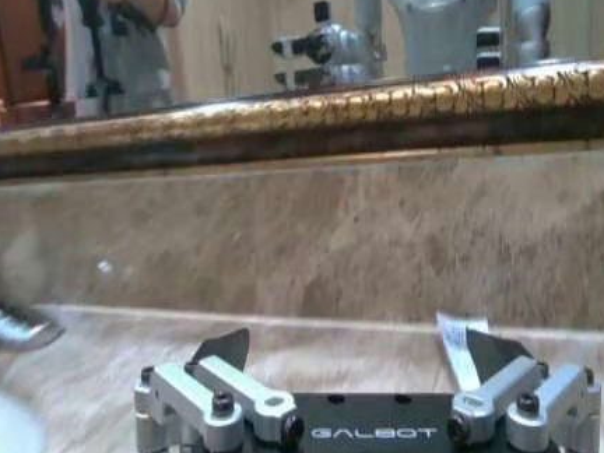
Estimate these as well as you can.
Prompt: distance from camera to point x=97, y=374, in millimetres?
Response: Roughly 460 millimetres.

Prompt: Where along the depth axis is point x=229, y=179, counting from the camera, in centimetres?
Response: The depth is 48.2 centimetres.

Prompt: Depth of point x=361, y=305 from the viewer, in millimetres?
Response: 455 millimetres, roughly.

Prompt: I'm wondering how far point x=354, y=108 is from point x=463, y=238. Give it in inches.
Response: Looks like 5.2 inches.

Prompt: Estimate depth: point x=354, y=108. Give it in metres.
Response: That's 0.404 metres.

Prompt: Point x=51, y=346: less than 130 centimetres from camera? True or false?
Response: True

